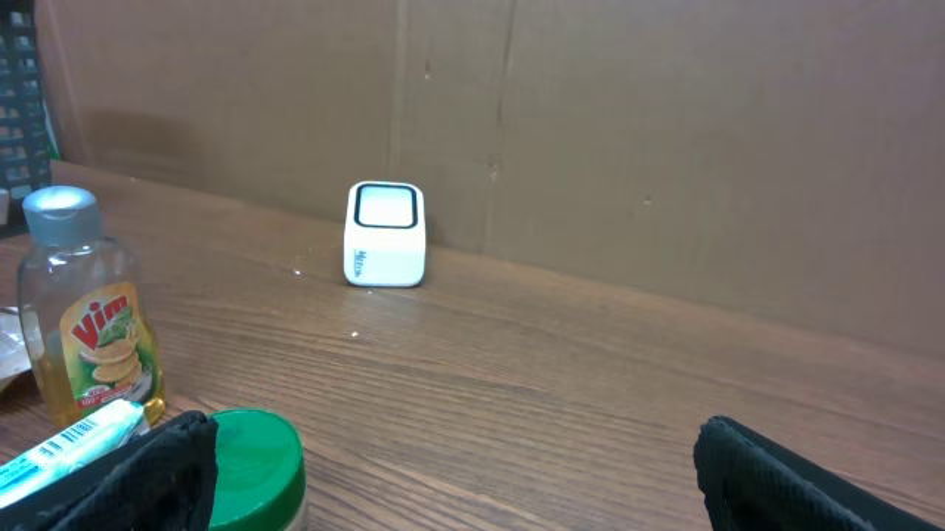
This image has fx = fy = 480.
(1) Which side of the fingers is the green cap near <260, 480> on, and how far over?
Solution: 9.0 centimeters to the left
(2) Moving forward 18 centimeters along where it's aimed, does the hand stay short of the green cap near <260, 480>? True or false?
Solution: false
